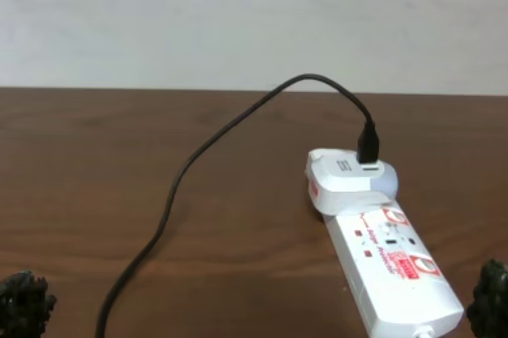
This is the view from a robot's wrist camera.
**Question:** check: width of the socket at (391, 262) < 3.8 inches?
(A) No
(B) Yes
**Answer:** (B) Yes

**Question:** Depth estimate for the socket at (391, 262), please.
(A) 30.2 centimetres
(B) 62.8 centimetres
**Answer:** (A) 30.2 centimetres

